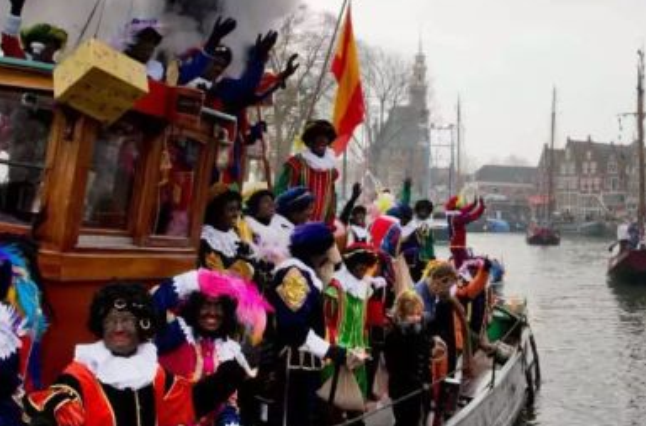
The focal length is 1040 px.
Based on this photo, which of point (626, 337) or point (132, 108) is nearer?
point (132, 108)

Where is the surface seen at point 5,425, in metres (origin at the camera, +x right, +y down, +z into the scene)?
(-1.23, 0.82, 4.30)

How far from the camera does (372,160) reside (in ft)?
177

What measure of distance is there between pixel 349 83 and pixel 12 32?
4.69 metres

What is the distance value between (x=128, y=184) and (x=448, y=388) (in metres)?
5.08

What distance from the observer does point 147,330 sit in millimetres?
4458

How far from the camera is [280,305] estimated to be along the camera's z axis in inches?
255

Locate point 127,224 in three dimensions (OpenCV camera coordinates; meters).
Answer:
(-1.07, 0.06, 5.89)

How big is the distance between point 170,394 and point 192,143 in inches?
75.7

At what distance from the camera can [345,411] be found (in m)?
7.97

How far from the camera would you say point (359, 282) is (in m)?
7.82

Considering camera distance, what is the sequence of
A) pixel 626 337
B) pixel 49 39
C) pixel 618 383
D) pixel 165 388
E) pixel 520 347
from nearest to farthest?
pixel 165 388 → pixel 49 39 → pixel 520 347 → pixel 618 383 → pixel 626 337

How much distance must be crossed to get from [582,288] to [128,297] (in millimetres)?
36565

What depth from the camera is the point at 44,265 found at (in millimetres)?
5298

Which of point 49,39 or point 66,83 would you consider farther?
point 49,39

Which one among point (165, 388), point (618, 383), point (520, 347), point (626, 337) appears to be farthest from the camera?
point (626, 337)

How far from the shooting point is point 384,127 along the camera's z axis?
4936cm

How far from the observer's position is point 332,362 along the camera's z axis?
7.36 m

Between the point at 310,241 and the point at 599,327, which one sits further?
the point at 599,327

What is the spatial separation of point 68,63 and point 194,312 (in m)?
1.34

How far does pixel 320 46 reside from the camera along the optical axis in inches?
1270

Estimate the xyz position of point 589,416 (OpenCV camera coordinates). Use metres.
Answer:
(3.98, 3.03, 15.42)

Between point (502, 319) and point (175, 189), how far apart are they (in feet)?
38.0
